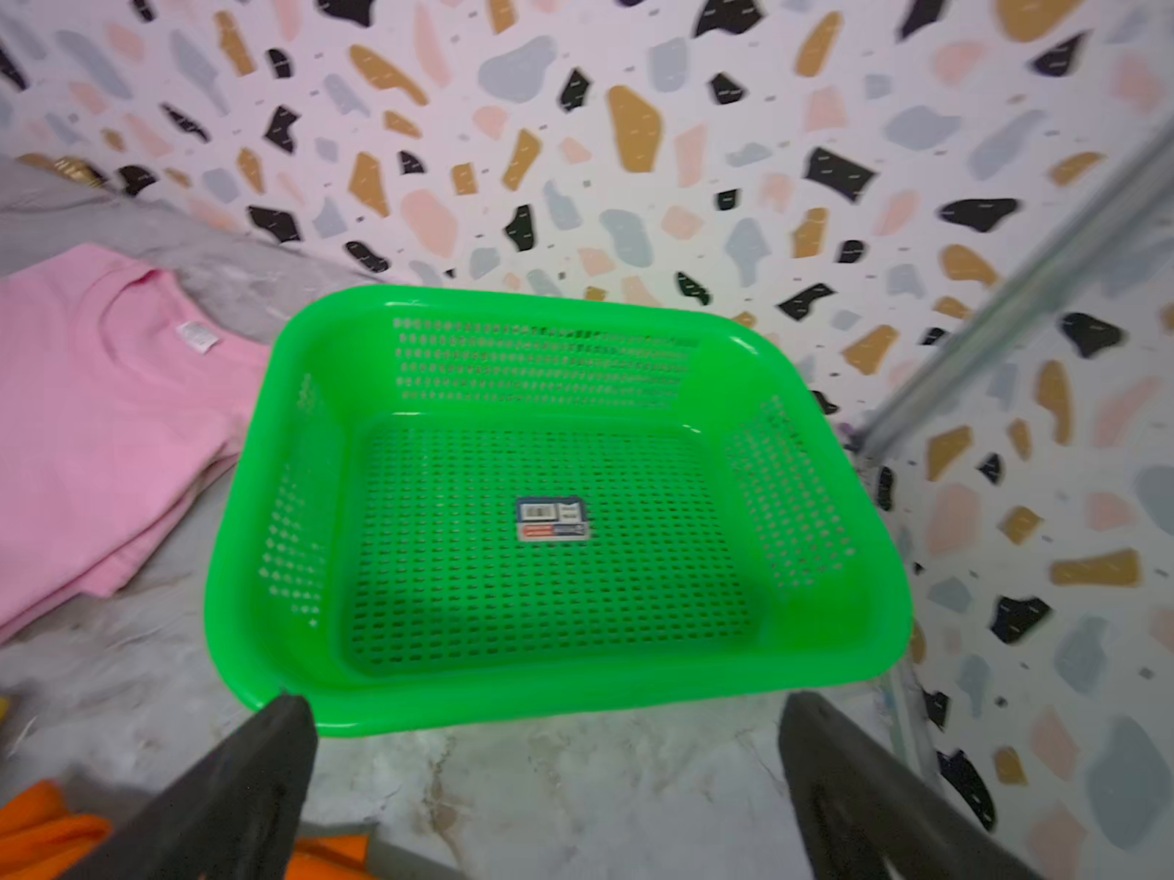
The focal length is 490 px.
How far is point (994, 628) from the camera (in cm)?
36.8
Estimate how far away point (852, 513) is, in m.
0.310
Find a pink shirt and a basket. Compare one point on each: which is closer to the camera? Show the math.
Pink shirt: pixel (49, 419), depth ≈ 33.0 cm
Basket: pixel (553, 511), depth ≈ 37.9 cm
Comparison: 33.0 < 37.9
Closer: pink shirt
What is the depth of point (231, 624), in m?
0.210
